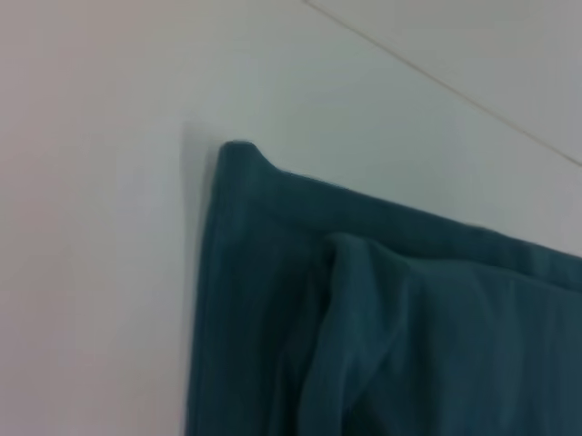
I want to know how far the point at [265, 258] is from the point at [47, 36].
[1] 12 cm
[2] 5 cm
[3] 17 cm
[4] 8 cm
1
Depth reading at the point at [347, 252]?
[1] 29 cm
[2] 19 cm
2
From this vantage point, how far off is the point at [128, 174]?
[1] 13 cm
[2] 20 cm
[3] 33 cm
2
